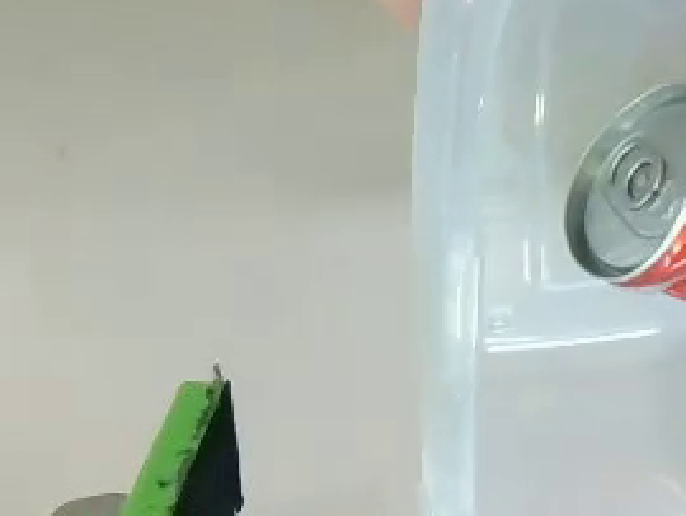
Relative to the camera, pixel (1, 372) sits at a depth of 44.1 centimetres.
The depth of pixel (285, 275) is 42.3 centimetres.
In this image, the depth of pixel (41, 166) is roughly 38.1 centimetres.
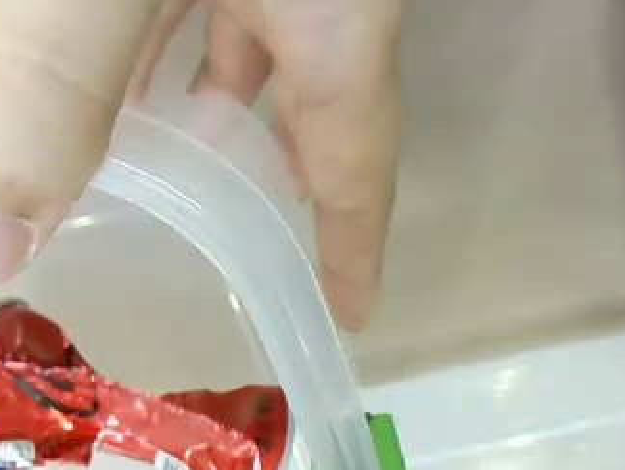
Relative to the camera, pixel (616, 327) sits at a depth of 38.6 centimetres.
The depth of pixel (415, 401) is 40.0 centimetres.
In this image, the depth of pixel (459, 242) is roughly 37.6 centimetres.
